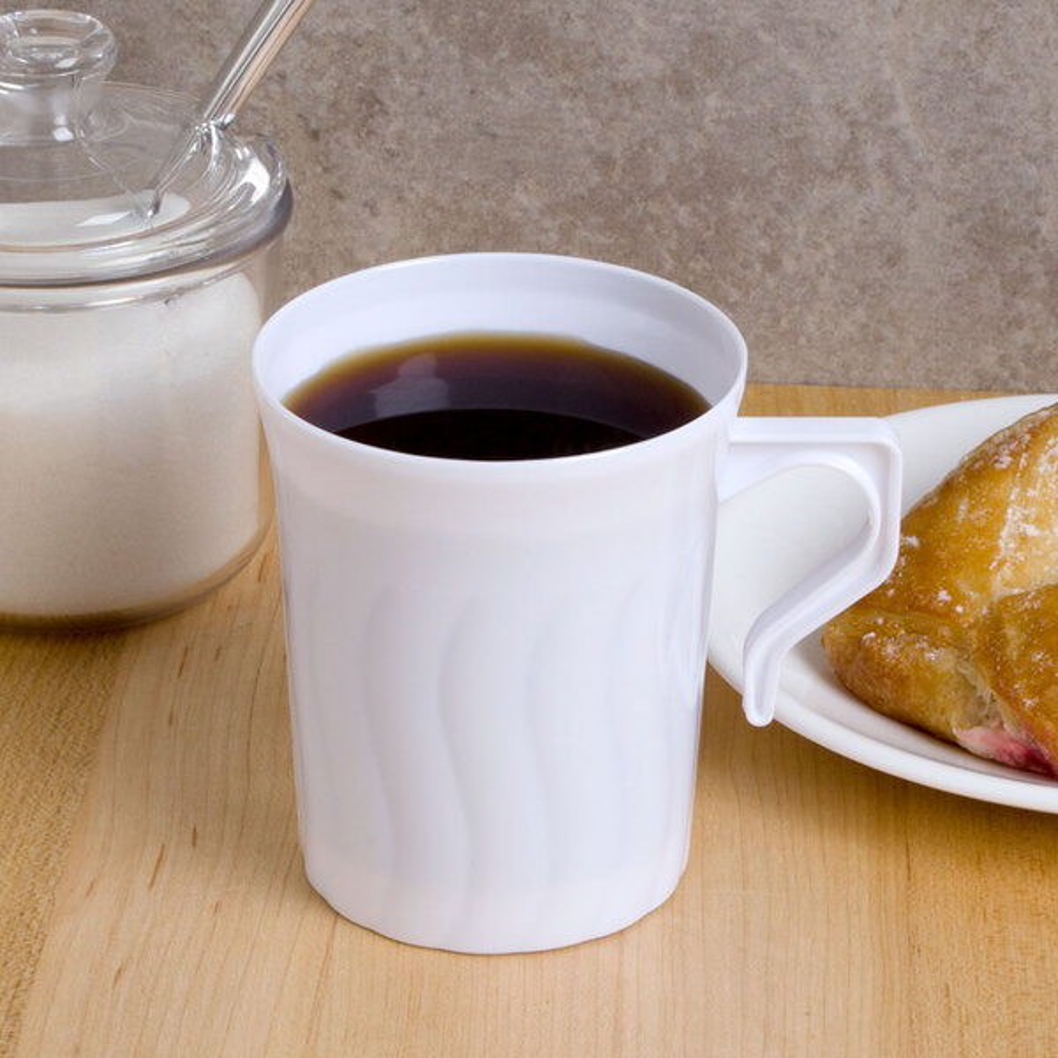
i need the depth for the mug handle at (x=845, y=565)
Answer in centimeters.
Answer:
About 43.4cm from the camera.
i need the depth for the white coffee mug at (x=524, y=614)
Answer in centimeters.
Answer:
About 41.2cm from the camera.
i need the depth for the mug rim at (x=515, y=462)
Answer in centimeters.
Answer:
About 39.5cm from the camera.
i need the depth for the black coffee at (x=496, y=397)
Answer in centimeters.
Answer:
About 45.0cm from the camera.
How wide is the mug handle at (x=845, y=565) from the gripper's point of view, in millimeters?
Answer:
30mm or so.
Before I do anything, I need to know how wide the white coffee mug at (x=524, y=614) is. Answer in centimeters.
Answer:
I'd put it at 8.3cm.
